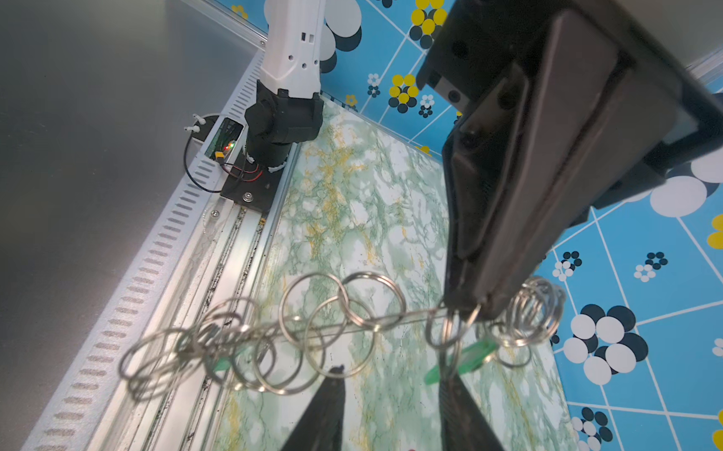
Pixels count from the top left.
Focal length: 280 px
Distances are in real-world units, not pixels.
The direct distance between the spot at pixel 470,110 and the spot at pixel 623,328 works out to 76 cm.
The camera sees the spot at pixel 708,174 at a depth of 52 cm.
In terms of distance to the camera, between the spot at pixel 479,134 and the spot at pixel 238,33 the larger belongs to the spot at pixel 238,33.
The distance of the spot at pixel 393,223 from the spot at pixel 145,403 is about 43 cm.
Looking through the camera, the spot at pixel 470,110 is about 12 cm away.
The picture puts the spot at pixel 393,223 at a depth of 58 cm.
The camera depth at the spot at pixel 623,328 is 58 cm.
